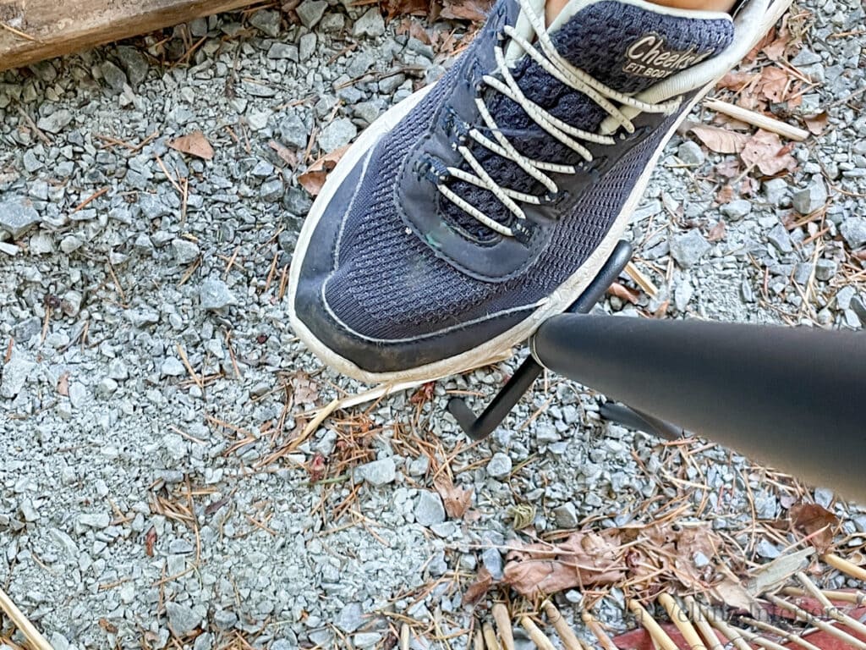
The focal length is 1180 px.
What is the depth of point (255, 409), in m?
0.51
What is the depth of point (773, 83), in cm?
54.0
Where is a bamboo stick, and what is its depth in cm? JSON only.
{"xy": [757, 119], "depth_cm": 53.7}
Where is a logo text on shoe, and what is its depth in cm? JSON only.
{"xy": [658, 57], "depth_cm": 36.9}
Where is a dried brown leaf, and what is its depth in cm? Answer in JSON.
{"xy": [567, 564], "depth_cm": 51.3}
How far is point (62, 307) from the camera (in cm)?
51.2
